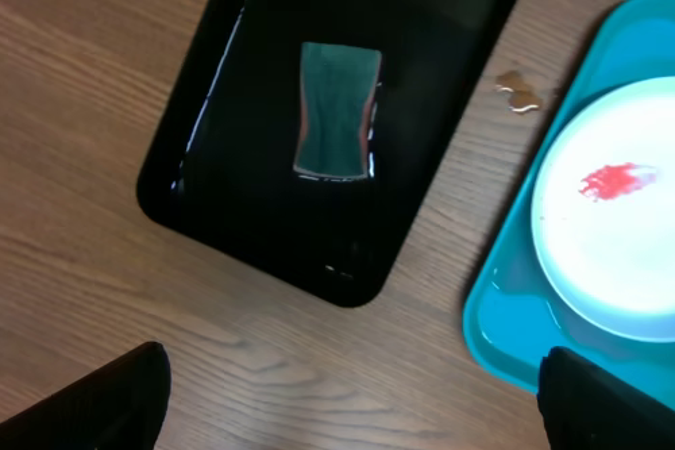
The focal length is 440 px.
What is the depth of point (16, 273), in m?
0.36
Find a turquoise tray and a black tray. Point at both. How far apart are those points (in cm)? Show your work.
Turquoise tray: at (670, 34), depth ~ 31.2 cm
Black tray: at (313, 229), depth ~ 34.1 cm
Offset across the image ~ 29.5 cm
Depth offset = 34.1 - 31.2 = 2.9 cm
Straight-line distance = sqrt(offset across the image**2 + depth offset**2) = sqrt(29.5**2 + 2.9**2) = 29.6 cm
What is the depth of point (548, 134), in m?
0.32
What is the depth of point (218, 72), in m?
0.33
